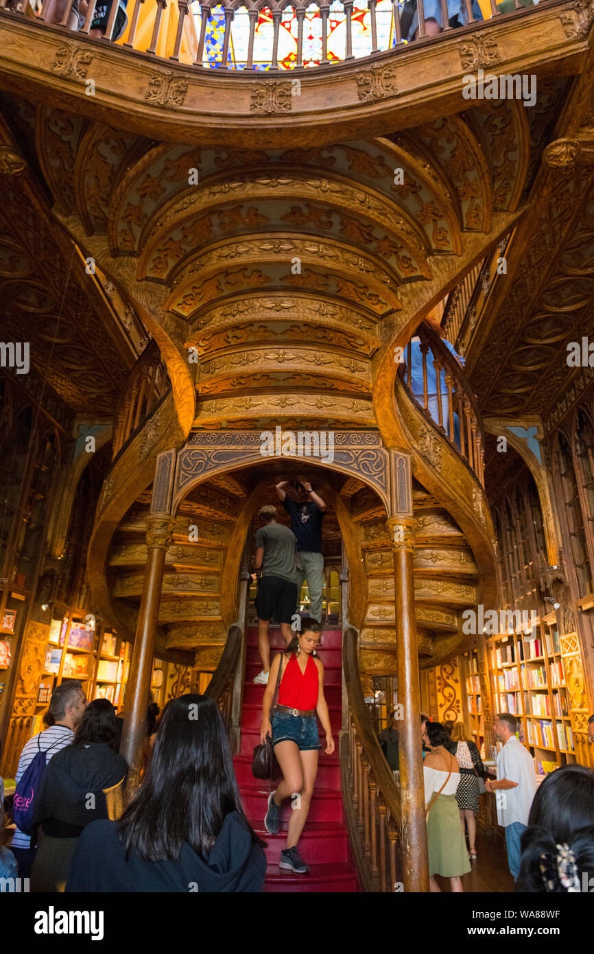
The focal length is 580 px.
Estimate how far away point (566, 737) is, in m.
6.105
